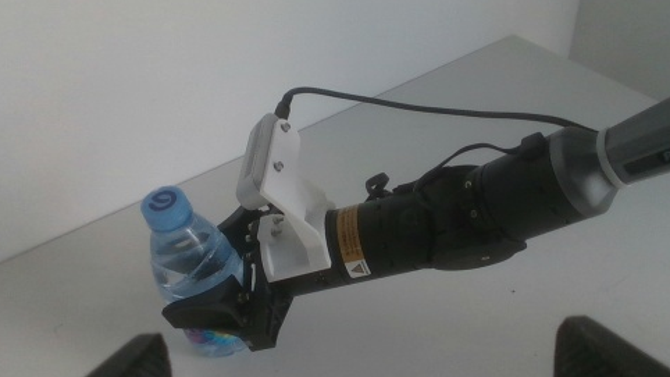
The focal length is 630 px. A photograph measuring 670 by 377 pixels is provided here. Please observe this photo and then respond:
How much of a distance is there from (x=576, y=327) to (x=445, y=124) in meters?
0.718

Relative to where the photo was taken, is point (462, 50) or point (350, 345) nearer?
point (350, 345)

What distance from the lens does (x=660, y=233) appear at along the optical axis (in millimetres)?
622

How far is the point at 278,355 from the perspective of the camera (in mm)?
552

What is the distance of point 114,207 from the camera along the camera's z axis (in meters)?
0.706

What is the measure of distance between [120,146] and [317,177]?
8.69 inches

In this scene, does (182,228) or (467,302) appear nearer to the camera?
(182,228)

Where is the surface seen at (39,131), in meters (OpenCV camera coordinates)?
(-0.282, -0.054, 0.613)

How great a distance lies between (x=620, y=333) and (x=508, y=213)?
0.225m

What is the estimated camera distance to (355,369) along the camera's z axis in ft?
1.748

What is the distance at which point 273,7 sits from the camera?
2.236 feet

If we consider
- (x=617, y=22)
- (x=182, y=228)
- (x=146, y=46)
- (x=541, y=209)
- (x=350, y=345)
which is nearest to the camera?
(x=541, y=209)

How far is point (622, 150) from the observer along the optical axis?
0.360m

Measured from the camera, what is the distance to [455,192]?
1.356ft

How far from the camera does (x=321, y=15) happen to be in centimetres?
72.0

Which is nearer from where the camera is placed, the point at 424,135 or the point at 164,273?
the point at 164,273

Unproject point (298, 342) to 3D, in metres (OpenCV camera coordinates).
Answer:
(-0.033, 0.138, 0.561)

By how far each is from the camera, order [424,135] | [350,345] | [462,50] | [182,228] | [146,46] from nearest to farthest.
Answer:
1. [182,228]
2. [350,345]
3. [146,46]
4. [424,135]
5. [462,50]

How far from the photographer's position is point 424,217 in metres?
0.420

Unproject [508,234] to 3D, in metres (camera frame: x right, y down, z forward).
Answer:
(0.111, 0.029, 0.401)

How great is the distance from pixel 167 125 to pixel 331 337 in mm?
295

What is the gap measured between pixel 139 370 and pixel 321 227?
0.338 m

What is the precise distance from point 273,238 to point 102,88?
0.894ft
